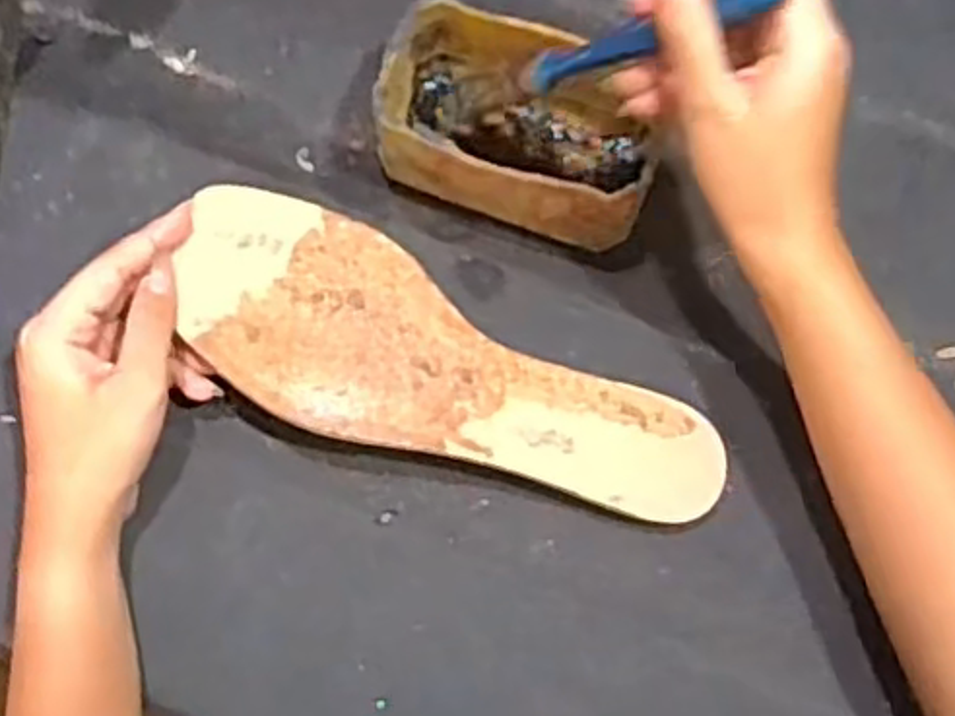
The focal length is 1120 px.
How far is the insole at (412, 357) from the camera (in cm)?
45.8
